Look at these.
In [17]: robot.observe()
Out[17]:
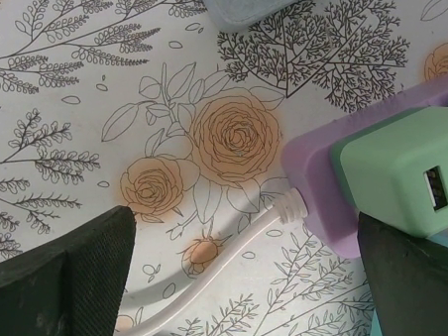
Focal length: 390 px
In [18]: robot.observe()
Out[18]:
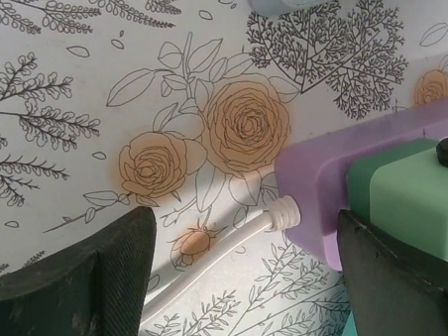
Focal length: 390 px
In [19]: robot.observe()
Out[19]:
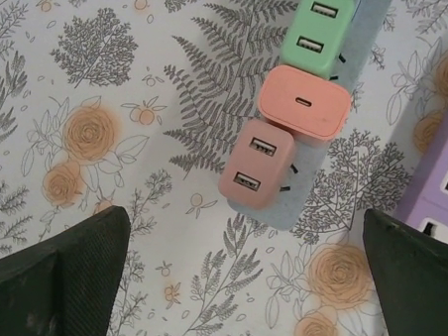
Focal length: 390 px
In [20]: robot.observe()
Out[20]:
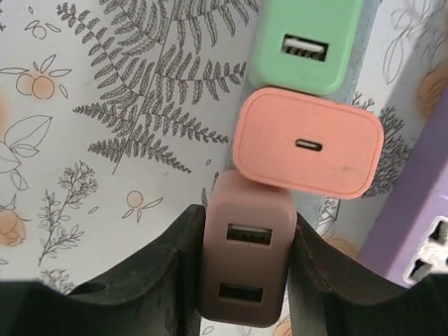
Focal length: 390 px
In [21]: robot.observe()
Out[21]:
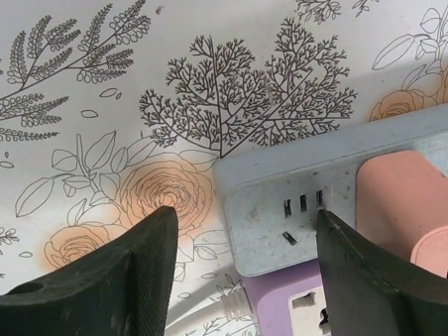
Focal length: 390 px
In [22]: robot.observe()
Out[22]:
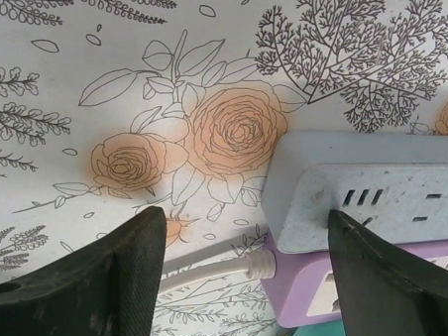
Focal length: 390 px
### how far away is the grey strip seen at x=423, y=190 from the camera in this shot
6 inches

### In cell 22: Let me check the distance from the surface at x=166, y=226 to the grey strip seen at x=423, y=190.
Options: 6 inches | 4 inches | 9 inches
4 inches

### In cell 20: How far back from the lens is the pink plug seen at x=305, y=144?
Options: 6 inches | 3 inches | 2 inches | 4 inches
4 inches

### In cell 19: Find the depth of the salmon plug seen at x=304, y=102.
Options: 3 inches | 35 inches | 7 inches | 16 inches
7 inches

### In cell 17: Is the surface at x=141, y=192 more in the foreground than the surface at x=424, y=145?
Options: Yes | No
No

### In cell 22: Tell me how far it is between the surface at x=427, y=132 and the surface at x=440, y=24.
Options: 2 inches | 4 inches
2 inches

